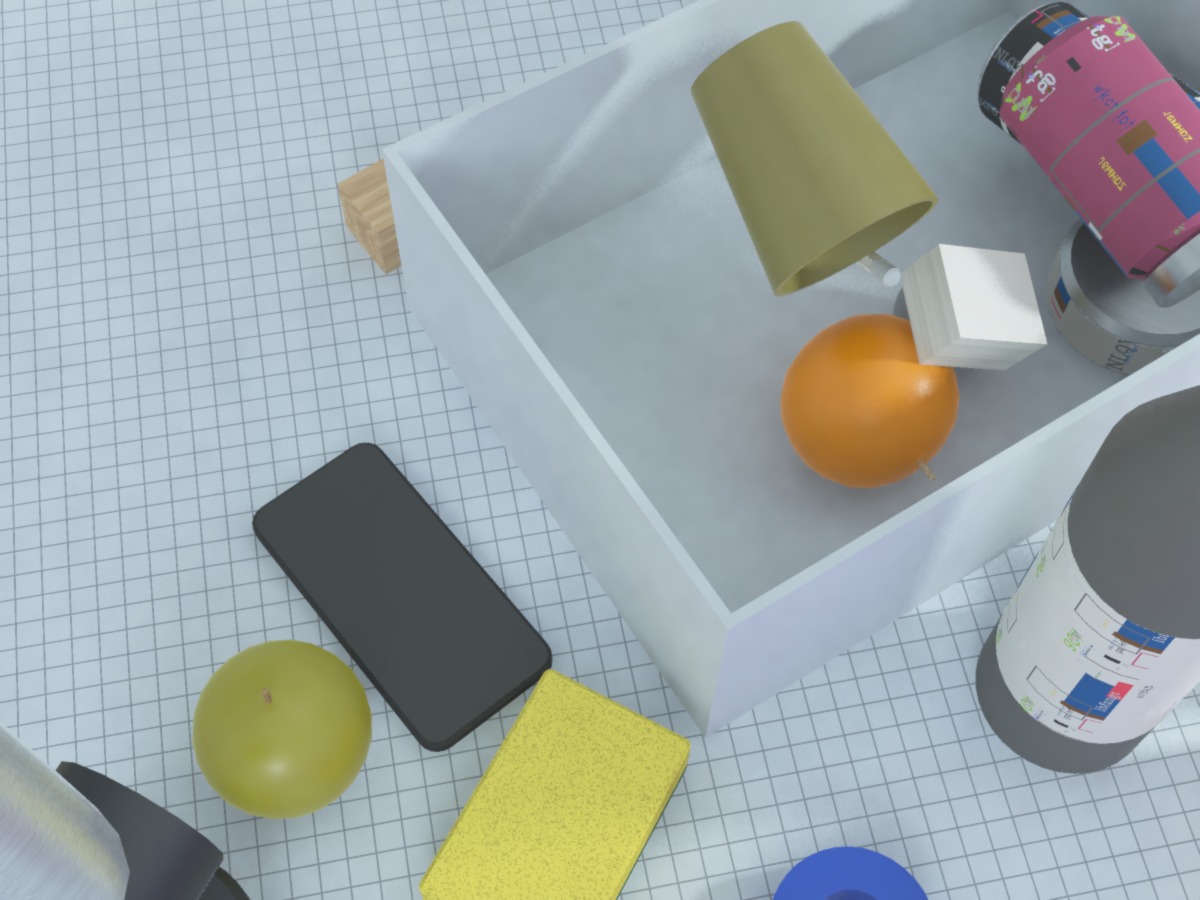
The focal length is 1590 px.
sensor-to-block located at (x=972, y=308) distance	66.2 centimetres
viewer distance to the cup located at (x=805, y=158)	63.3 centimetres
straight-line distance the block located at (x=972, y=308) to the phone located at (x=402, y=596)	27.4 centimetres
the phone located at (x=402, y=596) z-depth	69.8 centimetres
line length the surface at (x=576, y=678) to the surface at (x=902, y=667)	14.2 centimetres
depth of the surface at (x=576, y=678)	68.9 centimetres
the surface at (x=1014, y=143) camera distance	83.2 centimetres
